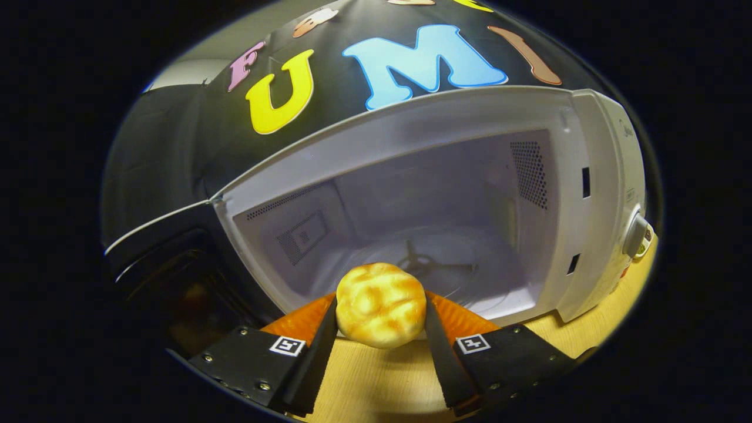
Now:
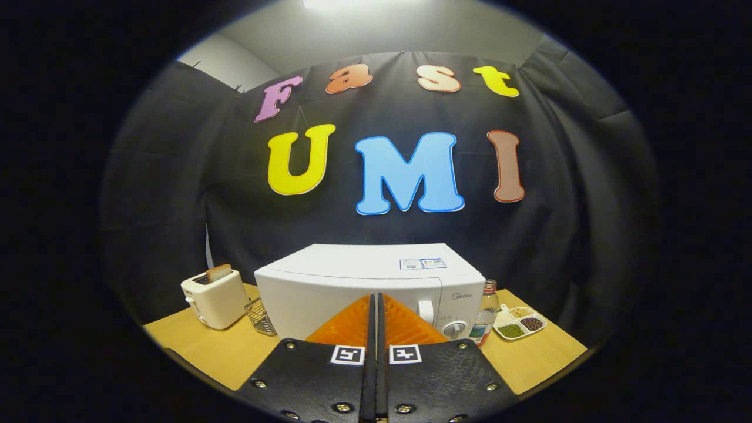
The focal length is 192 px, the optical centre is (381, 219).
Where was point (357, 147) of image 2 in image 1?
[345, 53]
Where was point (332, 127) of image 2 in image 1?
[310, 51]
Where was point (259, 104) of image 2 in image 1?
[228, 77]
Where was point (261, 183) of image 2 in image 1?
[248, 134]
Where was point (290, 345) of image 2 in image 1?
on the gripper
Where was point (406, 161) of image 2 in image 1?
[411, 47]
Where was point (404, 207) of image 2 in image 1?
[431, 87]
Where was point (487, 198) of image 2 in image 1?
[528, 77]
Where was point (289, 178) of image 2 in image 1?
[275, 111]
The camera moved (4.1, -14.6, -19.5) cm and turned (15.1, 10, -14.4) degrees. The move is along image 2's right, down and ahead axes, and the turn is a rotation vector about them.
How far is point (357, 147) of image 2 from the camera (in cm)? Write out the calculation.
Match in image 1: (345, 53)
Lens distortion: too large to triangulate
Depth by eye: about 62.4 cm
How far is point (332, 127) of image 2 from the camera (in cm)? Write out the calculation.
Match in image 1: (310, 51)
Lens distortion: too large to triangulate
Depth by eye: about 64.5 cm
